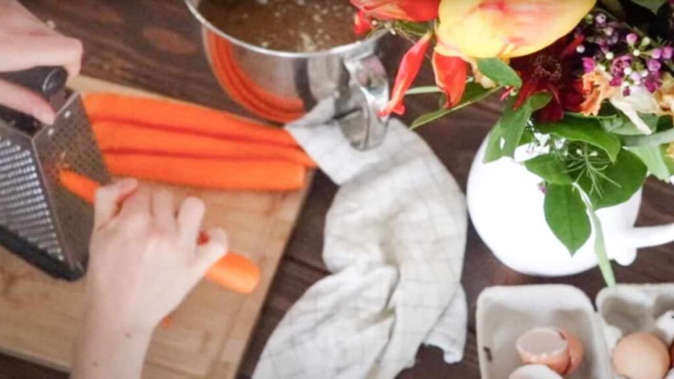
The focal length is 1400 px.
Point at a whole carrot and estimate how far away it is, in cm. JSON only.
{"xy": [187, 145], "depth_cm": 119.0}
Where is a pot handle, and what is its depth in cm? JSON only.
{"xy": [364, 102], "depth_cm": 113.2}
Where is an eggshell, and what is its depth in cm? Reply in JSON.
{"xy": [544, 349], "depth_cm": 102.9}
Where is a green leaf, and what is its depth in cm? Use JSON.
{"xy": [599, 241], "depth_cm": 93.6}
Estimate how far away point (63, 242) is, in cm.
109.9
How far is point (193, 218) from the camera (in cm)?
103.2
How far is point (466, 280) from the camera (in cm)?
112.8
